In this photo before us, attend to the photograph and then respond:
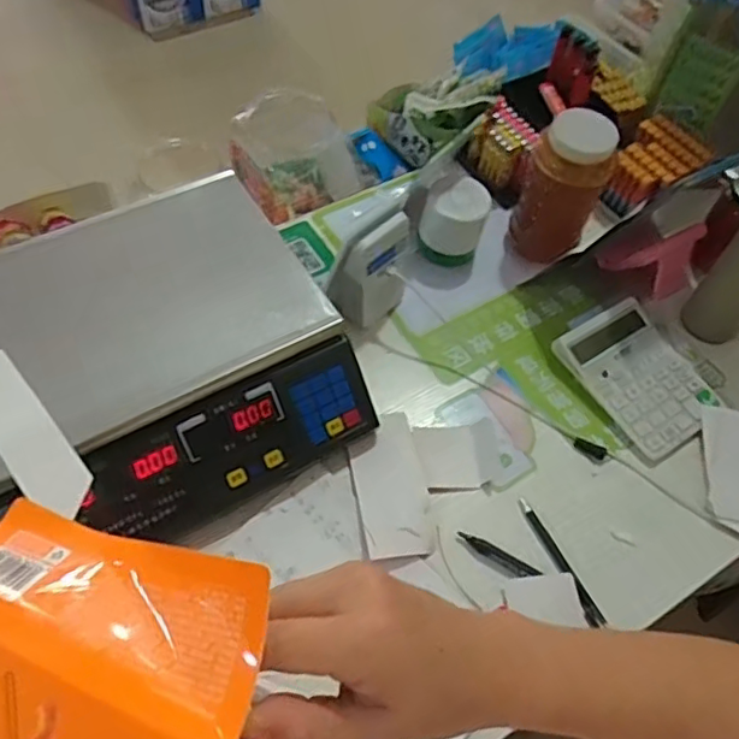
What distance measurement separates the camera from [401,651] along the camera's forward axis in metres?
0.253

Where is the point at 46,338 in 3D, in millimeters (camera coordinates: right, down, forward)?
(-284, -27, 600)

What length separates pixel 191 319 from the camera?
2.078 feet

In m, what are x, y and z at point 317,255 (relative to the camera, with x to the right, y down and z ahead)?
(-0.063, -0.137, 0.822)

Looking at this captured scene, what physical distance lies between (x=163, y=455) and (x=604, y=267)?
1.804ft

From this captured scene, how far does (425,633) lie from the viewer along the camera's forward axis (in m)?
0.265

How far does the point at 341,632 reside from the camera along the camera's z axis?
25.2 cm

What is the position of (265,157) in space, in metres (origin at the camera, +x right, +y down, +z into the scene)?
(-0.129, -0.264, 0.848)

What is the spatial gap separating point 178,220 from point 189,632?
0.433 m

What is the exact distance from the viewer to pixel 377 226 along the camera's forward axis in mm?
681

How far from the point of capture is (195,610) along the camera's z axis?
0.269m

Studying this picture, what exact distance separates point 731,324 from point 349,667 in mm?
684

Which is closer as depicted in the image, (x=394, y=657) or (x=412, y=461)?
(x=394, y=657)

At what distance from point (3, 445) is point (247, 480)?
203 millimetres

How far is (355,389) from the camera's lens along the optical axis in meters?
0.666

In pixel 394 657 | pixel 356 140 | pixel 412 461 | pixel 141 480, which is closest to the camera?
pixel 394 657

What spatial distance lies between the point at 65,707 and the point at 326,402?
42.0 centimetres

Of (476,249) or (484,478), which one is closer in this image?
(484,478)

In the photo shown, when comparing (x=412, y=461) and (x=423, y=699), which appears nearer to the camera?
(x=423, y=699)

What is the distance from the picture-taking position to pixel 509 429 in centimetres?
71.7

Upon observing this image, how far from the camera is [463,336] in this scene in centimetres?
77.8

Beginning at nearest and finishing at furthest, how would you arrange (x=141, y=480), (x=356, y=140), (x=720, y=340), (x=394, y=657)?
(x=394, y=657) < (x=141, y=480) < (x=720, y=340) < (x=356, y=140)

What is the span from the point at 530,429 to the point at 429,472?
12.4 cm
